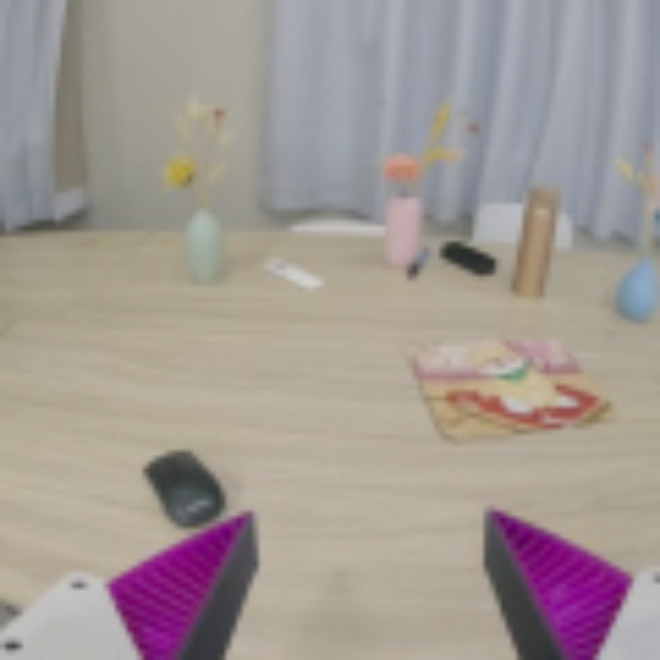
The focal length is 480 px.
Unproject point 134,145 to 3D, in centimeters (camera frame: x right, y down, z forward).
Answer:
(-67.6, -62.4, 146.2)

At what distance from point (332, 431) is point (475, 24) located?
3.921 ft

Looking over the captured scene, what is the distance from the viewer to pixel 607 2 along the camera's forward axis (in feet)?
3.51

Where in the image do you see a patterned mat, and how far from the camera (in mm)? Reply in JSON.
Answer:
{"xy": [508, 393], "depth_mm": 603}

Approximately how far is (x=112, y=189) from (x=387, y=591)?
1.61 m

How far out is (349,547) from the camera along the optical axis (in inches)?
16.02

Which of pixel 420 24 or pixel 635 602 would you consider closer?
pixel 635 602

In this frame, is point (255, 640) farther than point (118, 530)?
No

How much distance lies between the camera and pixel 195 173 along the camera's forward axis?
0.80 meters

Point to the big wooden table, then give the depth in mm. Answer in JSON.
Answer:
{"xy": [310, 376], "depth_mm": 641}

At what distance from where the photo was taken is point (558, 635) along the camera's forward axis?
0.07 m

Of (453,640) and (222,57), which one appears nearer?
(453,640)

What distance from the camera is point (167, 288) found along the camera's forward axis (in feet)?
2.87

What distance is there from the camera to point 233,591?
12.1 cm

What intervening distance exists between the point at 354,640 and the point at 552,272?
0.90 meters

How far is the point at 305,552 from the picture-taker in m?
0.40

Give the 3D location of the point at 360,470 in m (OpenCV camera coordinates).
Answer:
(0.030, 0.148, 0.494)

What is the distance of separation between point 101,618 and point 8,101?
5.646ft

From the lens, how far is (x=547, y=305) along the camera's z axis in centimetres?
84.5
